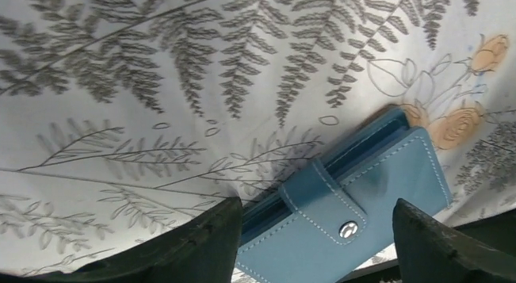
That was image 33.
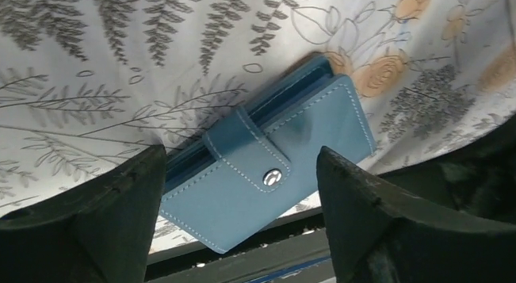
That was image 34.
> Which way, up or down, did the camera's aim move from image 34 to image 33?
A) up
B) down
A) up
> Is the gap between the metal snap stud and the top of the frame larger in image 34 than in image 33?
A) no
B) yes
A) no
